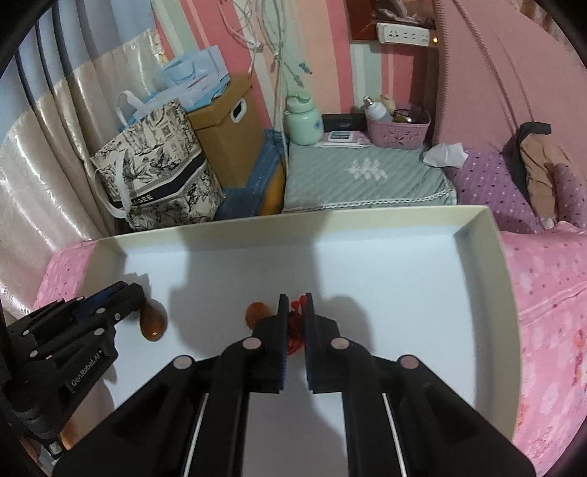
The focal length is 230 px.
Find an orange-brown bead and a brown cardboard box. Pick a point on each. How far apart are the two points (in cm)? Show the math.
Orange-brown bead: pixel (256, 313), depth ≈ 13.0 cm
Brown cardboard box: pixel (228, 128), depth ≈ 50.0 cm
Gap in the image plane ≈ 35.2 cm
Depth gap = 50.0 - 13.0 = 37.0 cm
Distance = sqrt(gap in the image plane^2 + depth gap^2) = sqrt(35.2^2 + 37.0^2) = 51.1 cm
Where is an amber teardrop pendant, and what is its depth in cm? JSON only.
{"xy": [152, 321], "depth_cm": 13.7}
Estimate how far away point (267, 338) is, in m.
0.08
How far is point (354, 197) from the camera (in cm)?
53.0
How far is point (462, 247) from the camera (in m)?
0.12
